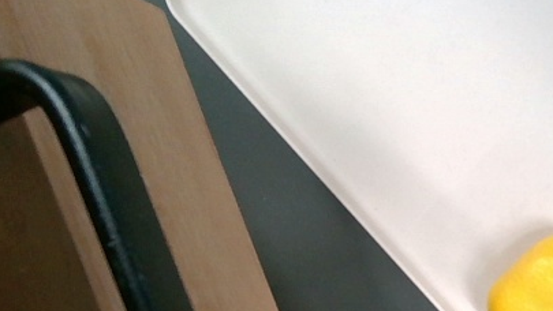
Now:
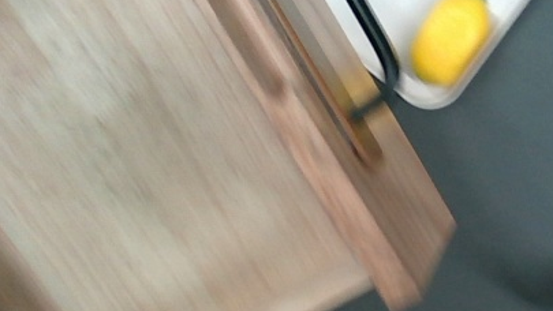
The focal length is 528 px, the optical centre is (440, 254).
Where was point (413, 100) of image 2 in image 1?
out of view
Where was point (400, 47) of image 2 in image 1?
[474, 275]
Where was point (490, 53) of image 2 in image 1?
out of view
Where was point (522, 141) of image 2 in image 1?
out of view
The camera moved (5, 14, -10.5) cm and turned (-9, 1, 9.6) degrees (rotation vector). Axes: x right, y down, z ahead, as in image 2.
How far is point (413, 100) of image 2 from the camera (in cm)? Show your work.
Same point in image 1: out of view, so can't triangulate
Depth: about 48.1 cm
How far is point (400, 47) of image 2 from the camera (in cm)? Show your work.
Same point in image 1: (474, 275)
Lens distortion: small
Corrected for the turn = (474, 275) rotated by (9, -1, -9.6) degrees = (461, 187)
Shift in y = 187 - 47 = 140 px
Pixels from centre = 187 - 254 = -67 px
Depth = (focal length * move down - pixels from centre * move ahead) / shift = (528 * 14 - (-67) * (-10.5)) / 140 = (7392 - 703.5) / 140 = 6688.5 / 140 = 47.8 cm
